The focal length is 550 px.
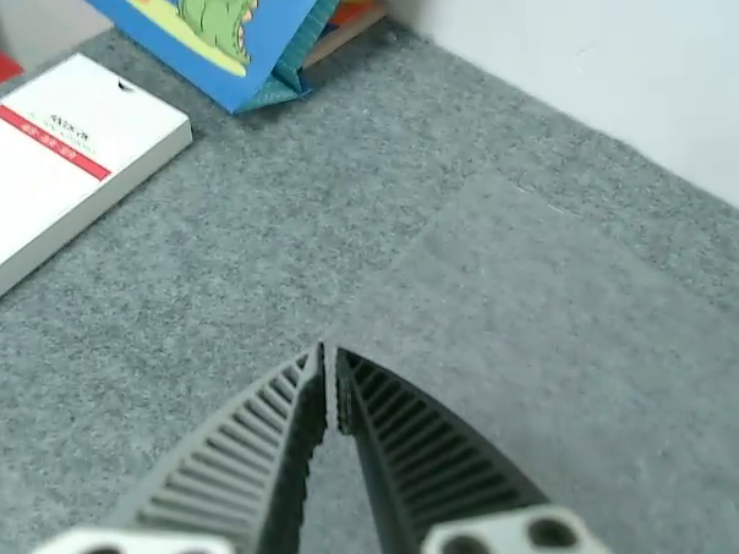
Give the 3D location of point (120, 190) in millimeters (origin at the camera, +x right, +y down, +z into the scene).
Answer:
(-155, -54, 345)

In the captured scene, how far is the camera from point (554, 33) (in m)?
0.424

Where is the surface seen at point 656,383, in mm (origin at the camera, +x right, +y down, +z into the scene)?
(171, 63, 330)

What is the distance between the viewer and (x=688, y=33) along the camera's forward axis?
1.220ft

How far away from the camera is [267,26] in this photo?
367 millimetres

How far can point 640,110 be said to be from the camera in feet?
1.388

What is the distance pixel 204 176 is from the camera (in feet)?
1.212

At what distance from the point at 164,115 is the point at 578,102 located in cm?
31.7

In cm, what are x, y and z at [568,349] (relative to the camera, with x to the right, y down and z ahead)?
(12.0, 4.4, 33.5)

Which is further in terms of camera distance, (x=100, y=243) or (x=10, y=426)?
(x=100, y=243)

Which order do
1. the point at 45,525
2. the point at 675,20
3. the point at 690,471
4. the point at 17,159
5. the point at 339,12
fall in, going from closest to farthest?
the point at 45,525 → the point at 690,471 → the point at 17,159 → the point at 675,20 → the point at 339,12

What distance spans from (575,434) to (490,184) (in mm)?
183

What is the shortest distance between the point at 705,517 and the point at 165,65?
18.05 inches

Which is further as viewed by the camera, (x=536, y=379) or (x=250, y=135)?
(x=250, y=135)

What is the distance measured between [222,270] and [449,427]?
0.256 meters

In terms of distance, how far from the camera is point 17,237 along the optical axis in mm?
303

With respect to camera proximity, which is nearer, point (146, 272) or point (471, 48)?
point (146, 272)

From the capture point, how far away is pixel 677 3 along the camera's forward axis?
0.364m

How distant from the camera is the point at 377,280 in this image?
34.4 cm

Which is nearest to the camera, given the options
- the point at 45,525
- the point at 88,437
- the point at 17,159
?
the point at 45,525

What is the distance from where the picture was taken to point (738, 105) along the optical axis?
381 millimetres

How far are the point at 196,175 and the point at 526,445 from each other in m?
0.265

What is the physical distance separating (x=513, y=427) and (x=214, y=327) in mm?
175
